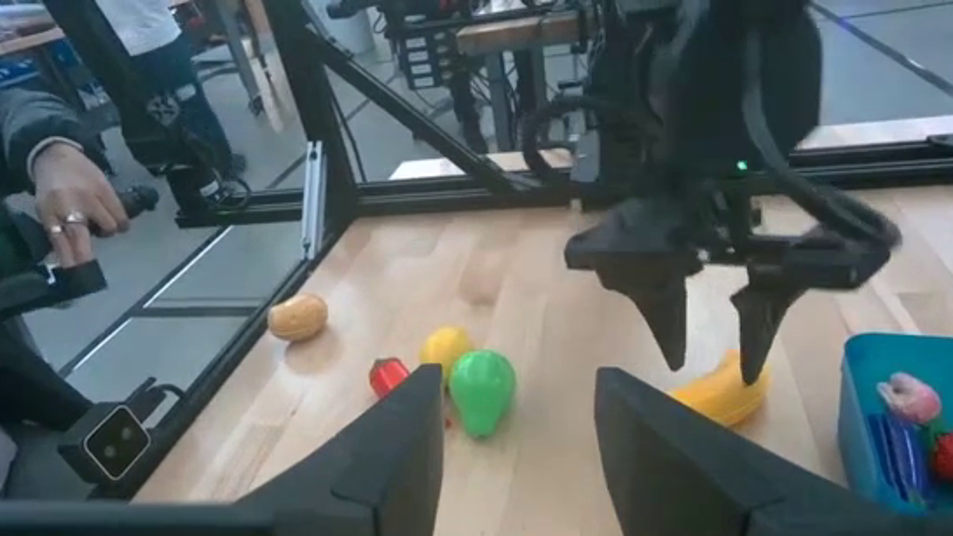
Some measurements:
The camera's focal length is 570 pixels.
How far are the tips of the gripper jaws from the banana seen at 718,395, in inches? around 11.9in
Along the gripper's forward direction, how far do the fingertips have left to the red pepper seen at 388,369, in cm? around 30.6cm
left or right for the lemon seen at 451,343 left
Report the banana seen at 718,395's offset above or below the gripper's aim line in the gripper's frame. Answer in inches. down 4.9in
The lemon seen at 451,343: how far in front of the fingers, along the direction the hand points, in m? around 0.311m
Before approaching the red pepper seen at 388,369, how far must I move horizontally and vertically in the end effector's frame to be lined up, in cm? left 7.3cm / down 14.4cm
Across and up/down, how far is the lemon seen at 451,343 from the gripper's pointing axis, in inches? left 0.9in / down 4.8in
